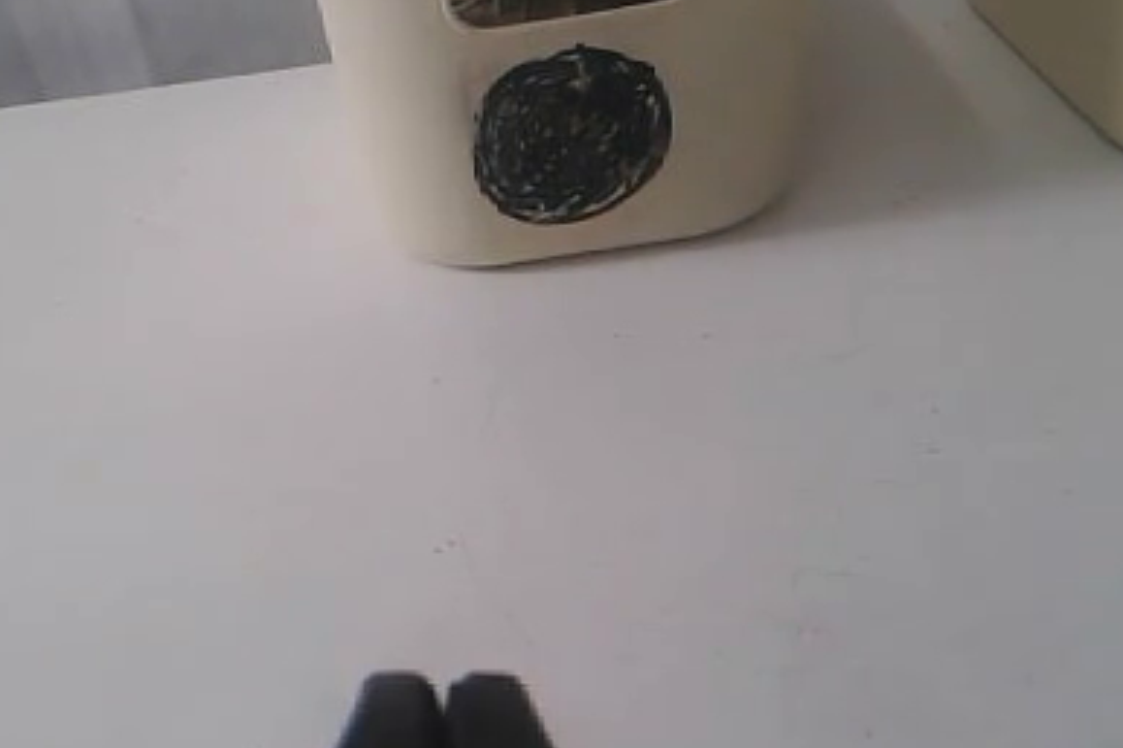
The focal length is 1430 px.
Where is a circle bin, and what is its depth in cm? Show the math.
Pixel: (565, 36)
Opposite edges: (324, 14), (807, 14)
Size in pixels = 807 - 324 = 483 px
Real size ≈ 15.9 cm
Distance from the camera = focal length * real size / size in pixels = 1430 * 15.9 / 483 = 47.1 cm
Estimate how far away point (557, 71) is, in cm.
45.7
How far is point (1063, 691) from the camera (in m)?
0.32
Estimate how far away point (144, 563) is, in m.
0.41
